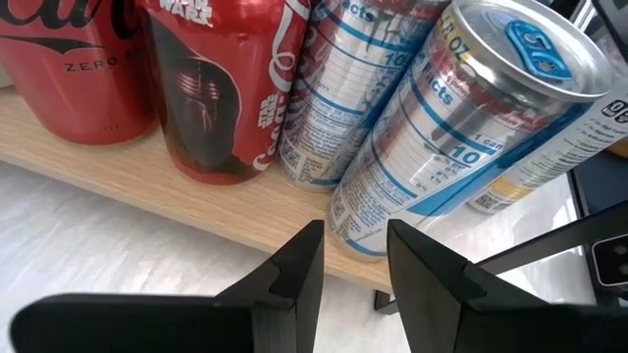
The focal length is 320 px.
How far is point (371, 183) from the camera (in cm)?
14.2
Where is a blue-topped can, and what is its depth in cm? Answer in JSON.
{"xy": [508, 74], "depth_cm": 8.4}
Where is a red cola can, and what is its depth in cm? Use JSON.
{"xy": [73, 58], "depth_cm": 13.1}
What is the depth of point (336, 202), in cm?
18.3
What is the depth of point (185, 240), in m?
0.211
